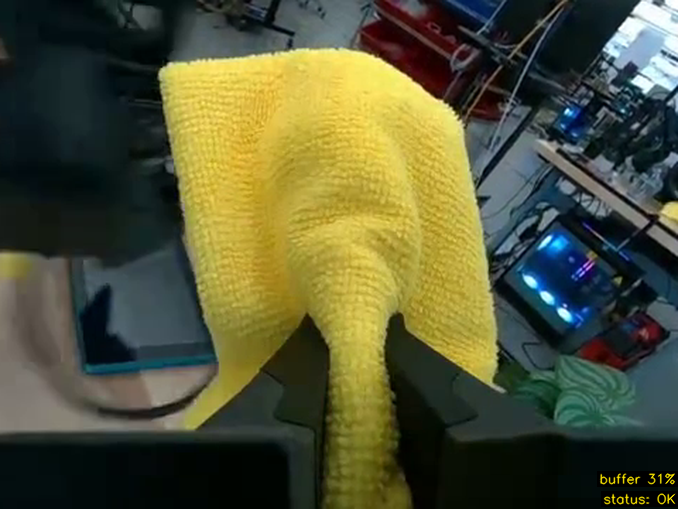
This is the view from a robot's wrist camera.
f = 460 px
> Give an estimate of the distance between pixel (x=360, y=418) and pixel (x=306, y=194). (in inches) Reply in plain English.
Taking depth into account, pixel (x=360, y=418) and pixel (x=306, y=194) are 1.9 inches apart.
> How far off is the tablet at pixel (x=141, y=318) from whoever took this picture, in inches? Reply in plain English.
In this image, the depth of the tablet at pixel (x=141, y=318) is roughly 15.0 inches.
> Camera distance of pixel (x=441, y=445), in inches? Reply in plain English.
From the viewpoint of this photo, pixel (x=441, y=445) is 2.4 inches away.
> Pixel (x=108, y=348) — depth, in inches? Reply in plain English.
Looking through the camera, pixel (x=108, y=348) is about 13.6 inches away.
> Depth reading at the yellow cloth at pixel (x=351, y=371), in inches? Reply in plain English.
The yellow cloth at pixel (x=351, y=371) has a depth from the camera of 3.2 inches.
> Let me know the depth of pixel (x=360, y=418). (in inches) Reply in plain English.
Relative to the camera, pixel (x=360, y=418) sits at a depth of 3.1 inches.
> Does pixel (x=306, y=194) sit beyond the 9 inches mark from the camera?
nope
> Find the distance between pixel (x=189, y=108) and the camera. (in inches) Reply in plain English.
From the viewpoint of this photo, pixel (x=189, y=108) is 4.4 inches away.
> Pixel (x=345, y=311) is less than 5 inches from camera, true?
yep
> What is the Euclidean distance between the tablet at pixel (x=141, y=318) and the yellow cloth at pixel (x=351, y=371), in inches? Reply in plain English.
The estimated distance from the yellow cloth at pixel (x=351, y=371) to the tablet at pixel (x=141, y=318) is 13.7 inches.
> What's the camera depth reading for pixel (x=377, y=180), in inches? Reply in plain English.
From where the picture was taken, pixel (x=377, y=180) is about 3.9 inches away.
